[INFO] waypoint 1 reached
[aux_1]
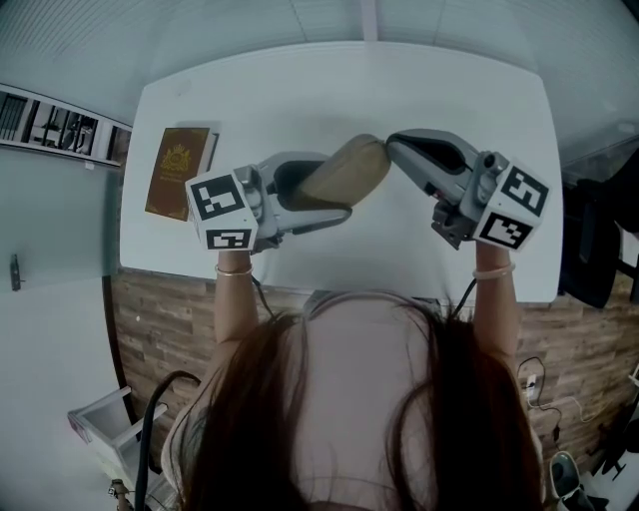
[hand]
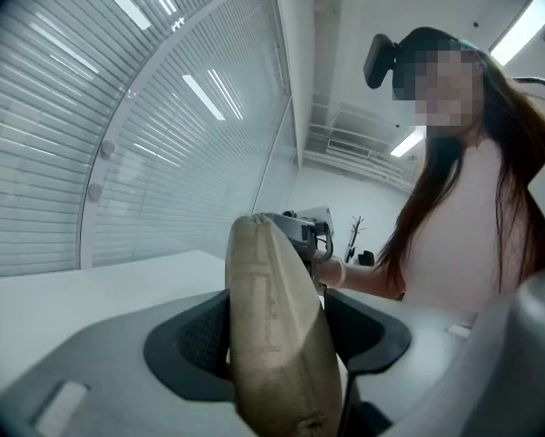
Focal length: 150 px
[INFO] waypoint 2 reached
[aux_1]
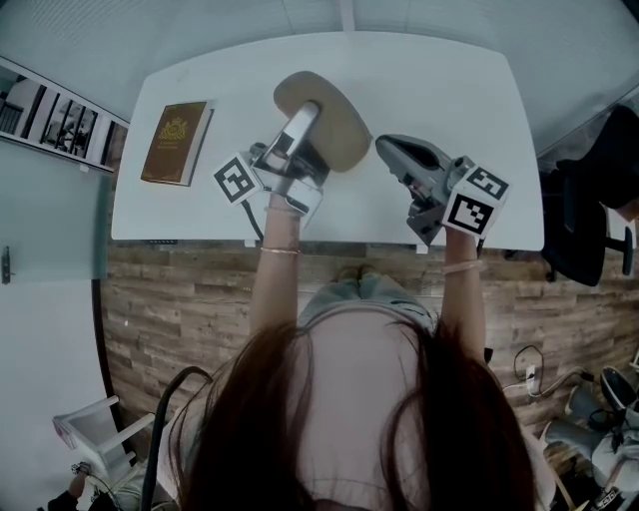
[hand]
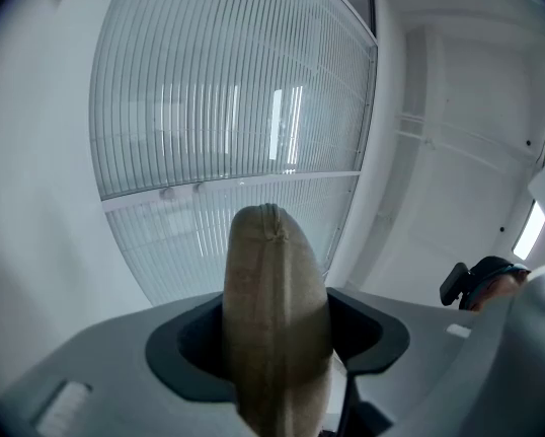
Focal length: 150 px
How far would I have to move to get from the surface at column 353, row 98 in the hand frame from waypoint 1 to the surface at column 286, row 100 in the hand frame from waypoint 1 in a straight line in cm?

178

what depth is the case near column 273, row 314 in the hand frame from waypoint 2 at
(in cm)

7

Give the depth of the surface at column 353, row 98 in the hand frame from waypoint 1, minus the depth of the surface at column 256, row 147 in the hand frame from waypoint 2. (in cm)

154

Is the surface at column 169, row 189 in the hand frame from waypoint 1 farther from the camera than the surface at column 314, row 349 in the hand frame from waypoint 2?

yep

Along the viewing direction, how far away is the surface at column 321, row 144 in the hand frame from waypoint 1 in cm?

360

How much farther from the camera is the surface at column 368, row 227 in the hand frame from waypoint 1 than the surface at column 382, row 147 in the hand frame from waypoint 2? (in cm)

228

